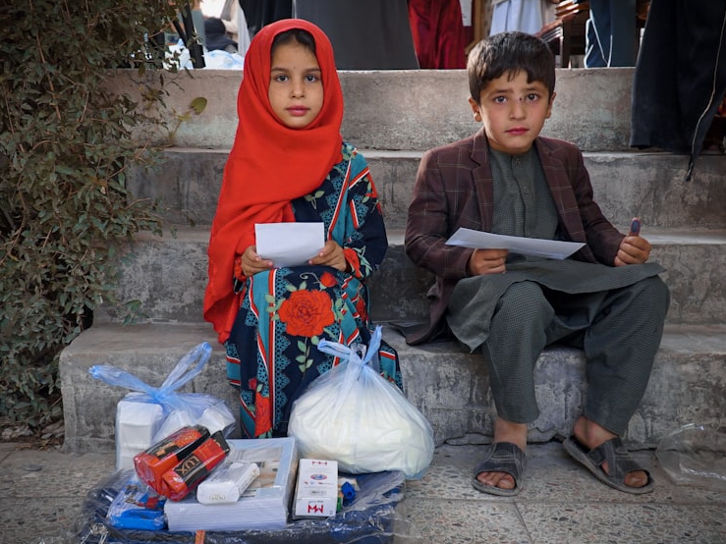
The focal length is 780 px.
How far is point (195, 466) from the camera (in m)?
1.820
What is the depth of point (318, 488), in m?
1.864
